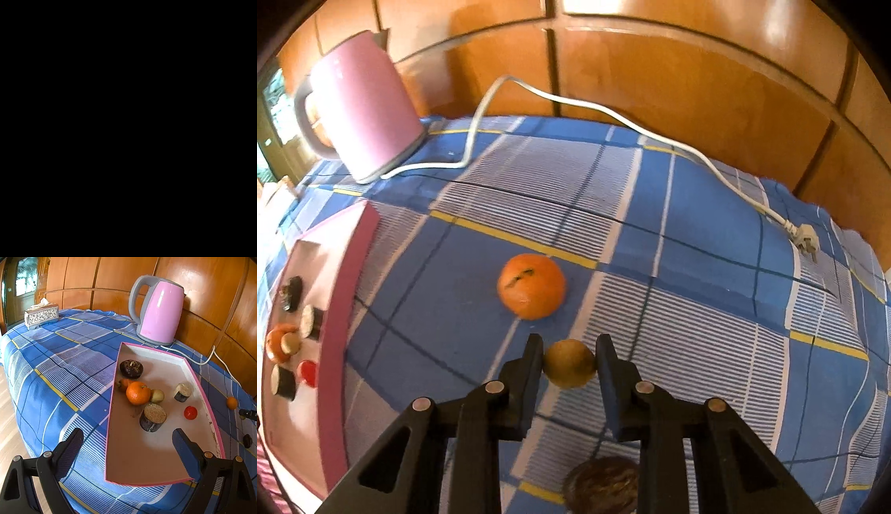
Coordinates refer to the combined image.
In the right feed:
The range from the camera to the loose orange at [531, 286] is 13.3 cm.
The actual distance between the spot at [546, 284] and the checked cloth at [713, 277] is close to 12.6 cm.
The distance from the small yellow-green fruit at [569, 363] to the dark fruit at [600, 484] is 6.7 cm.
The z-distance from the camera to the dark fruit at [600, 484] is 8.5 cm.
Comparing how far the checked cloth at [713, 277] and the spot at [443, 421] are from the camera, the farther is the checked cloth at [713, 277].
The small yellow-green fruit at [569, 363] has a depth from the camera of 10.8 cm.
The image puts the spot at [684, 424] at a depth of 6.1 cm.
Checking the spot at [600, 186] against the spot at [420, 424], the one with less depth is the spot at [420, 424].
